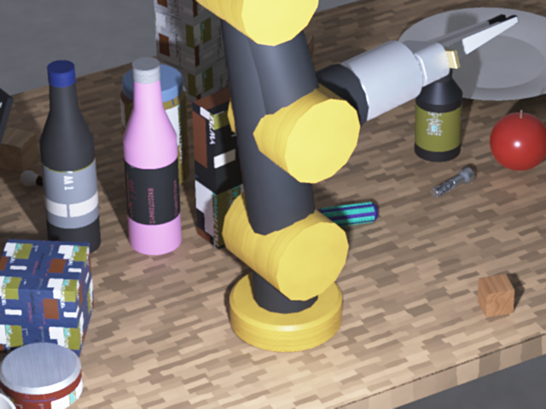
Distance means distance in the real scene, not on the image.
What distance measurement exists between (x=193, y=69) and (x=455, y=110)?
34.5 cm

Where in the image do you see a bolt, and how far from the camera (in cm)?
[454,182], 257.4 cm

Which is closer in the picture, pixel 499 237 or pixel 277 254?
pixel 277 254

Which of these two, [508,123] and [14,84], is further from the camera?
[14,84]

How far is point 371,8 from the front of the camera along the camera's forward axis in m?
2.966

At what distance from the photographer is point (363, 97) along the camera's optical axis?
2.216 meters

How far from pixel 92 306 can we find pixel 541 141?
57.7 centimetres

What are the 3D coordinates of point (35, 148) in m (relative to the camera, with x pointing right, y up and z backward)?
(-0.286, 0.067, -2.645)

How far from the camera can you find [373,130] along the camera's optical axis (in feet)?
8.857

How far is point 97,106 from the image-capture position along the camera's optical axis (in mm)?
2760

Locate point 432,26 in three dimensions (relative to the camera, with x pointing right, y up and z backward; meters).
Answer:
(0.211, 0.234, -2.892)

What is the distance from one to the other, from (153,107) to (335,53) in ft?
1.716

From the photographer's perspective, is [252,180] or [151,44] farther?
[151,44]

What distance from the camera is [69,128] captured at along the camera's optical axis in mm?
2397

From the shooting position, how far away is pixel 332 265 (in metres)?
2.300

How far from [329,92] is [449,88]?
44.1 centimetres

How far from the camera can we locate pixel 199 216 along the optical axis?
249.6 centimetres

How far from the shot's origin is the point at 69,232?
2460 millimetres
